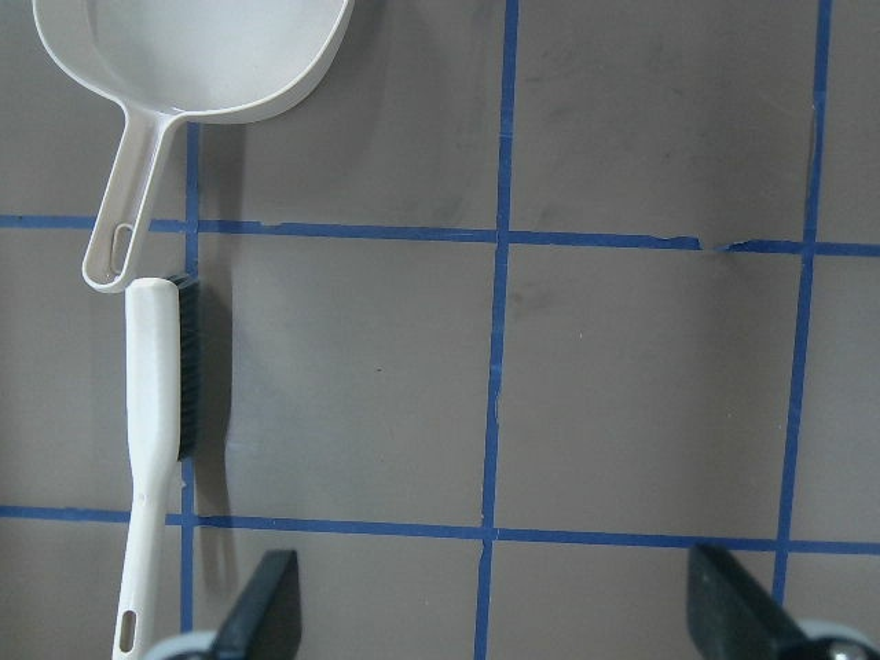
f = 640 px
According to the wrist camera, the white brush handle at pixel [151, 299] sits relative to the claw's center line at 5.3 centimetres up.
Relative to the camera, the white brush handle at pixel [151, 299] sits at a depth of 44.7 centimetres.
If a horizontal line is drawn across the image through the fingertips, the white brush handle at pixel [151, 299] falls above it.
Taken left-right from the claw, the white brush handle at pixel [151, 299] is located 21.8 centimetres left.
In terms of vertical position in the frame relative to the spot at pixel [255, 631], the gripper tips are further up.
